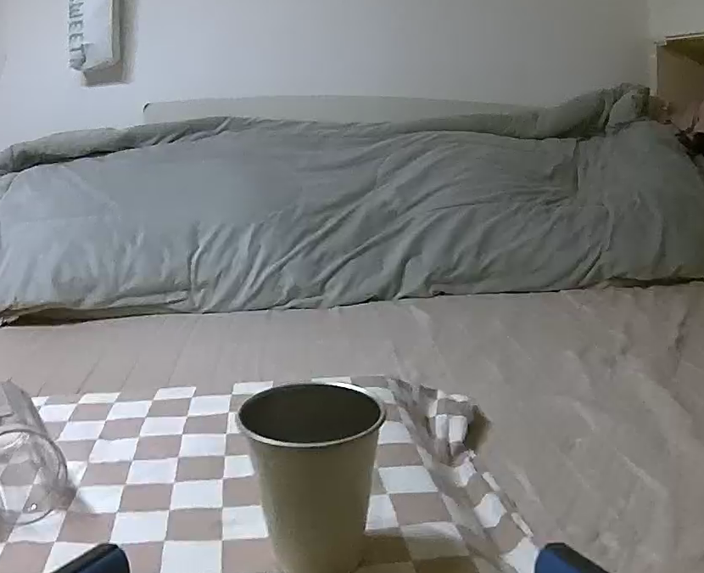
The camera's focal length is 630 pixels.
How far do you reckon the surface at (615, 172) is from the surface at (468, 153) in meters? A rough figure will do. 0.4 m
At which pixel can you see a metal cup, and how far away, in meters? (315, 487), 0.3 m
